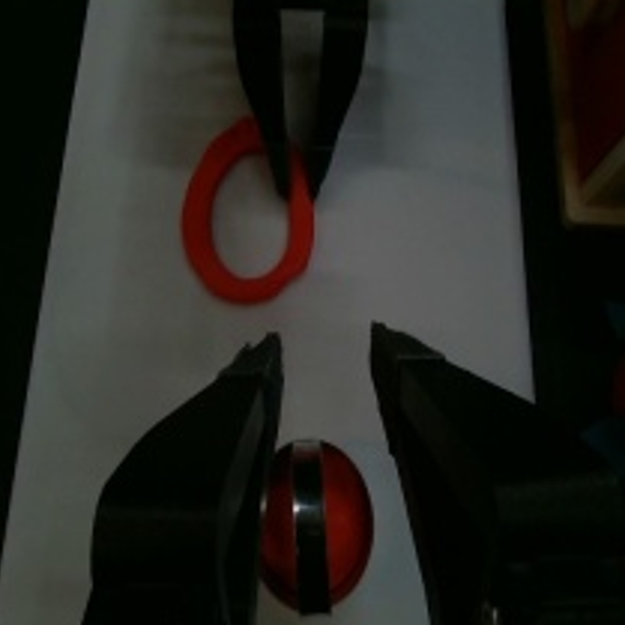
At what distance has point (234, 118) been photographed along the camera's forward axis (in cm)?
25.8

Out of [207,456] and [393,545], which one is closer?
[207,456]

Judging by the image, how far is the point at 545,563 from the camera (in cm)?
7.2

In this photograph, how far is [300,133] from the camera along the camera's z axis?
255 mm

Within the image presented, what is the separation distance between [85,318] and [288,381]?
0.107 meters

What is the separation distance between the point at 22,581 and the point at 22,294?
0.105m

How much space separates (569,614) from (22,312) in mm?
255

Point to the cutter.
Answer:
[309, 521]

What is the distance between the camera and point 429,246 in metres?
0.245

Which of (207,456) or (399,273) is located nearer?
(207,456)

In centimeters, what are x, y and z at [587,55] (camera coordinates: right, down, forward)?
(13.7, -9.6, 23.2)

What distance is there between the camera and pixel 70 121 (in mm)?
257

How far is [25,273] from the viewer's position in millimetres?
241

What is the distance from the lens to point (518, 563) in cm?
7.2

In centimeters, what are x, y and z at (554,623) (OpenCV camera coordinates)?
(3.4, 3.3, 6.6)

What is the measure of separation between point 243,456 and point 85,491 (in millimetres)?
169

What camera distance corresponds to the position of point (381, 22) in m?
0.270
